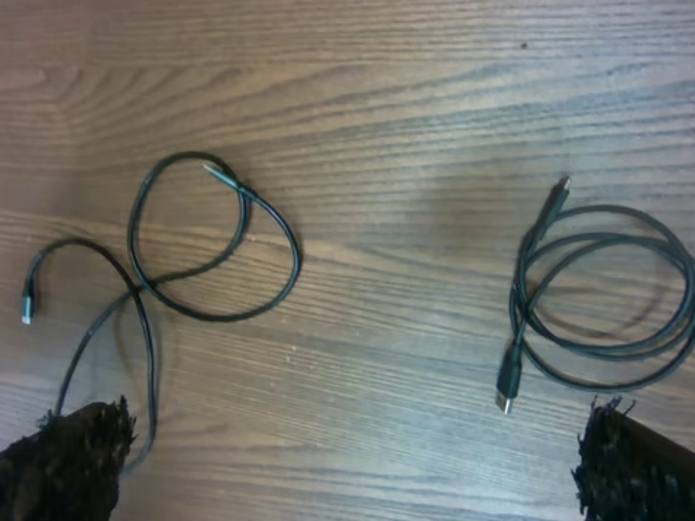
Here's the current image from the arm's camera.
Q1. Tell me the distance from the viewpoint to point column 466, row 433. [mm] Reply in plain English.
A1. Point column 466, row 433 lies at roughly 325 millimetres from the camera.

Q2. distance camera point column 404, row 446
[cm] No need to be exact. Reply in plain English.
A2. From the viewpoint of this photo, point column 404, row 446 is 34 centimetres away.

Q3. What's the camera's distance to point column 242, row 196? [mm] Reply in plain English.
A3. In camera coordinates, point column 242, row 196 has a depth of 348 millimetres.

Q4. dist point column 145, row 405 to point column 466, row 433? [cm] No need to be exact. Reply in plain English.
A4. The vector from point column 145, row 405 to point column 466, row 433 has a length of 28 centimetres.

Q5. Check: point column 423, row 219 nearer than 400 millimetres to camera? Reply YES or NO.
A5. YES.

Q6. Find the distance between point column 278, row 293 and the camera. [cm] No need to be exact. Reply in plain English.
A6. Along the camera's viewing axis, point column 278, row 293 is 35 centimetres out.

